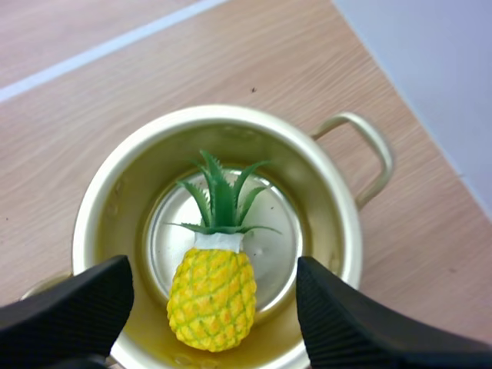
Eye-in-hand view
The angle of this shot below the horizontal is 76°.
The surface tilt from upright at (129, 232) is 6°.
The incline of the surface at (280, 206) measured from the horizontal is 6°.
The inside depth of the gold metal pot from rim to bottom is 2.8 inches.
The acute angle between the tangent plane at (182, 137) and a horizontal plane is 82°.
